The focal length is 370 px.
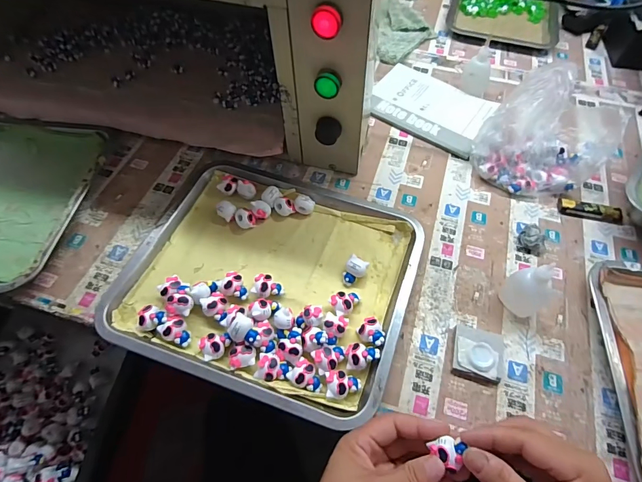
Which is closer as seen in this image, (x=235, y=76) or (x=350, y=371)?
(x=350, y=371)

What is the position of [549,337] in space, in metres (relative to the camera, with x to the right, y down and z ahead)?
(0.255, 0.108, 0.395)

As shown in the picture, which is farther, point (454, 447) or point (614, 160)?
point (614, 160)

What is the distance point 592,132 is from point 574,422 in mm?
425

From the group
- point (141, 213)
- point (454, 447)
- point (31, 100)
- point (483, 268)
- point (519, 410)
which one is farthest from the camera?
point (31, 100)

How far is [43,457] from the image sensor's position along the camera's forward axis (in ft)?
1.699

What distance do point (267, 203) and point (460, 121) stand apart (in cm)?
32.8

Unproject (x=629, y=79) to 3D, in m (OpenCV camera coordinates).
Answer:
(0.542, -0.282, 0.613)

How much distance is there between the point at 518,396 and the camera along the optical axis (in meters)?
0.364

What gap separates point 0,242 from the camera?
46.1cm

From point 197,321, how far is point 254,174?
0.207 meters

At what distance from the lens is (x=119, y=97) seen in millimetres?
591

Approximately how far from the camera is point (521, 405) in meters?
0.359

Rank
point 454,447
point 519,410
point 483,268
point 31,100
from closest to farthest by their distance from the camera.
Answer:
point 454,447 < point 519,410 < point 483,268 < point 31,100

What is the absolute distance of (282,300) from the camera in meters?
0.417

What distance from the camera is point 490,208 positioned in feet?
1.597

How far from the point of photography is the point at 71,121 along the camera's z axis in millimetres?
563

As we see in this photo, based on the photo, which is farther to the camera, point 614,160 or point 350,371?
point 614,160

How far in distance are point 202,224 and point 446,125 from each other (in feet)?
1.260

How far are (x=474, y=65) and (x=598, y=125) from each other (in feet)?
0.709

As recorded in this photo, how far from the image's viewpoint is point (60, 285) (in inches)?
17.33

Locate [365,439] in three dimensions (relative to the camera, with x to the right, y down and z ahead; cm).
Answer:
(3.6, 15.8, 29.3)

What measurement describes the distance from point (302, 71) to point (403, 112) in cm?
22.5
